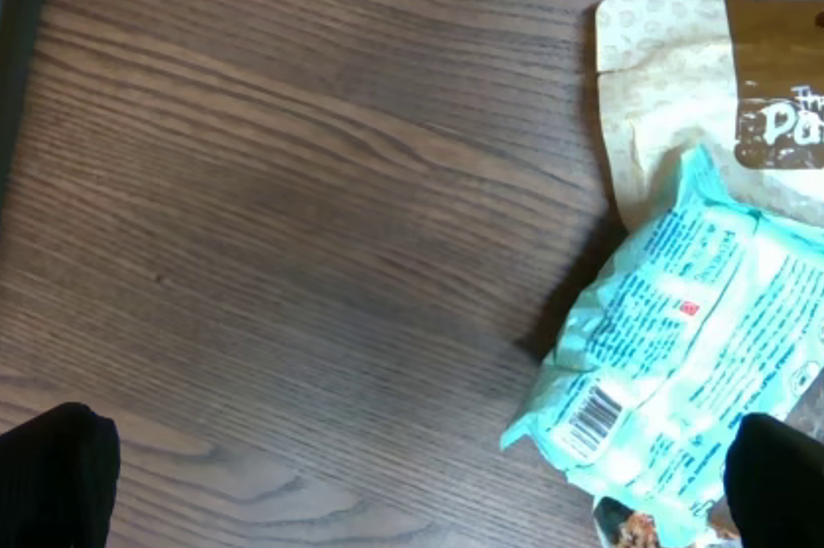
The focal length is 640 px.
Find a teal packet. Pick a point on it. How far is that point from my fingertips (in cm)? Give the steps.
Where the fingertips would meet: pixel (407, 443), depth: about 9.5 cm
Teal packet: pixel (712, 316), depth: about 21.0 cm
Ahead = object depth - fingertip depth = 21.0 - 9.5 = 11.5 cm
Right of the fingertips: about 9.9 cm
Down from the fingertips: about -0.1 cm
Distance = sqrt(ahead^2 + right^2 + down^2) = sqrt(11.5^2 + 9.9^2 + (-0.1)^2) = 15.2 cm
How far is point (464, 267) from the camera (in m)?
0.262
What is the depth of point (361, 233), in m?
0.265
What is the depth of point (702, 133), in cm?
21.3
